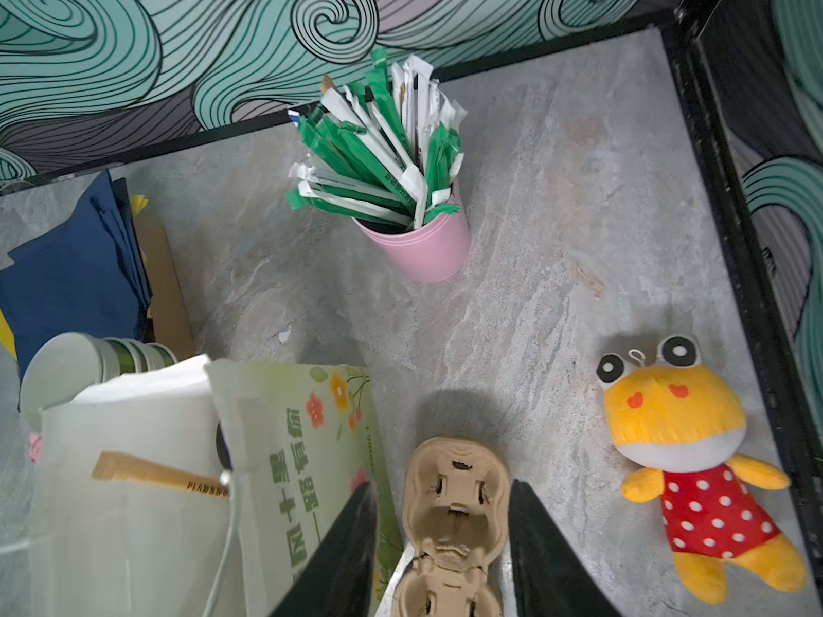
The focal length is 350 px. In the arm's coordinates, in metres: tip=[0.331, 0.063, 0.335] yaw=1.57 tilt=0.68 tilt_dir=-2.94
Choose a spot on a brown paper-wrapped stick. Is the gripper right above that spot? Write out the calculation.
Brown paper-wrapped stick: pixel (119, 466)
Spot straight below the gripper: (482, 406)
Gap right in the image ≈ -0.203 m
Gap up in the image ≈ -0.014 m
Image right, in the arm's axes = (cos(yaw), sin(yaw)) = (cos(1.57), sin(1.57)) = (0.001, 1.000)
Image up, in the arm's axes = (-sin(yaw), cos(yaw)) = (-1.000, 0.001)
Move = gap right · image right + gap up · image up = -0.203 · (0.001, 1.000) + (-0.014) · (-1.000, 0.001) = (0.014, -0.203) m
Goal = tip + move = (0.331, 0.063) + (0.014, -0.203) = (0.345, -0.140) m
Distance to move = √(0.014² + (-0.203)²) = 0.203 m
Lined up (within 0.02 m)? 0.203 ≥ 0.02, so no
